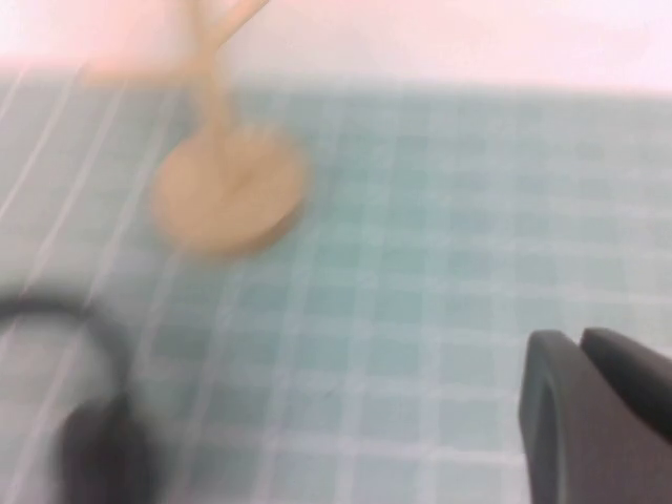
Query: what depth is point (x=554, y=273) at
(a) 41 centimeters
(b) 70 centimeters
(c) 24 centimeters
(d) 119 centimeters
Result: (a) 41 centimeters
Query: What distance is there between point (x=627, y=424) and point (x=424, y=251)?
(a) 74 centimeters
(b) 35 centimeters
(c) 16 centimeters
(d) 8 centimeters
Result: (b) 35 centimeters
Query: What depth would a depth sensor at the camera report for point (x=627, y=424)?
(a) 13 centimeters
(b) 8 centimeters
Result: (b) 8 centimeters
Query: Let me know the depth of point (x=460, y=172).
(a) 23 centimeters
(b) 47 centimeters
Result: (b) 47 centimeters
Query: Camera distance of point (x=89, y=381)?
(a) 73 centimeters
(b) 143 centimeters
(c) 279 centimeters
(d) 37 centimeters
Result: (d) 37 centimeters
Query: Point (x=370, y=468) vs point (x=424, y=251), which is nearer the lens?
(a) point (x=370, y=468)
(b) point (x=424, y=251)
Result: (a) point (x=370, y=468)
